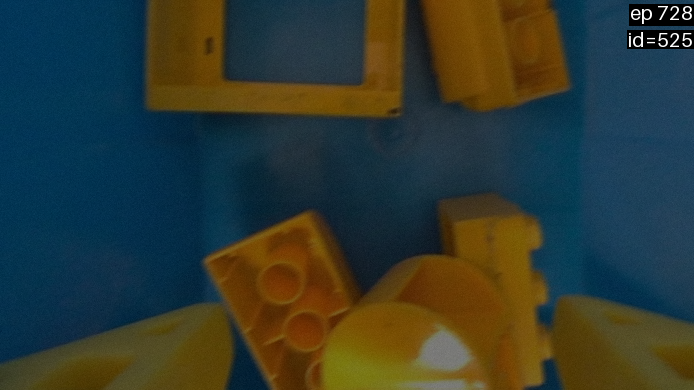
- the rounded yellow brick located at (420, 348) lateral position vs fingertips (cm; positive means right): 0.6
